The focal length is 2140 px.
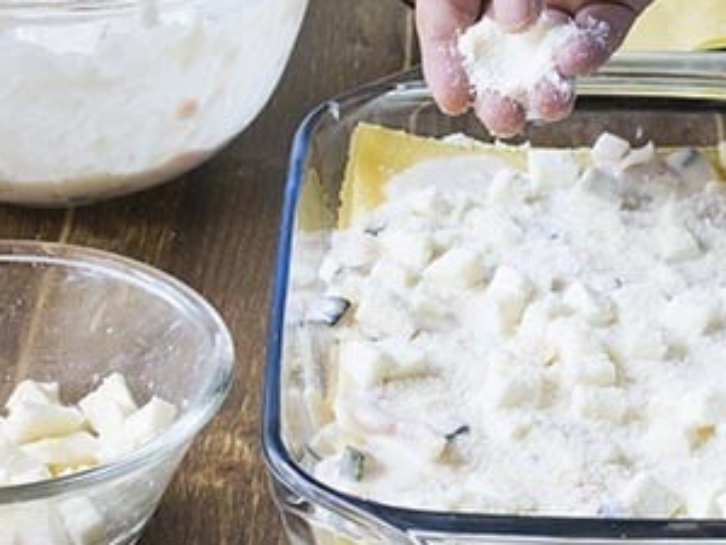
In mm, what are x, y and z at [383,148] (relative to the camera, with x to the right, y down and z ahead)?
(12, -74, 1288)

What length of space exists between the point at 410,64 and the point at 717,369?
0.52 m

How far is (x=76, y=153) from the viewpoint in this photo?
1342 mm

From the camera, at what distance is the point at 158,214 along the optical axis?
1.40 meters

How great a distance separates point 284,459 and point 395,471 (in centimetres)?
7

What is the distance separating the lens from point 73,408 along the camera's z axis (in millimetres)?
1150

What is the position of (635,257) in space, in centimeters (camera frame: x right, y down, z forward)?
(15, -1, 120)

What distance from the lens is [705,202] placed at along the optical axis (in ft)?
4.09

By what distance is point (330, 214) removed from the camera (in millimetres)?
1247

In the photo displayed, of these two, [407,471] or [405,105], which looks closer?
[407,471]

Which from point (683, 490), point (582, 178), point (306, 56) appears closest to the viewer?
point (683, 490)

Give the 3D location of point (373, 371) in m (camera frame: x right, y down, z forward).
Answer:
(0.01, 0.05, 1.07)

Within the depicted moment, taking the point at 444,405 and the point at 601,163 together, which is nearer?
the point at 444,405

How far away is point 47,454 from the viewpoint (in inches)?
42.1

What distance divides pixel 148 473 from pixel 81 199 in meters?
0.39

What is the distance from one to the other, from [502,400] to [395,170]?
259 millimetres

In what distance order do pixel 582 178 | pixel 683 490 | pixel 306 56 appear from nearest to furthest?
pixel 683 490 → pixel 582 178 → pixel 306 56

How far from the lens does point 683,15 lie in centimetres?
152

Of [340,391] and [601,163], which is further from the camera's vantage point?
[601,163]

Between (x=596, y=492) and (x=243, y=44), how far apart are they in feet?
1.55

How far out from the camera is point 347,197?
1.26 metres

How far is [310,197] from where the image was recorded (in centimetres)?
123

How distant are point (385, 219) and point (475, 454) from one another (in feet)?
0.75
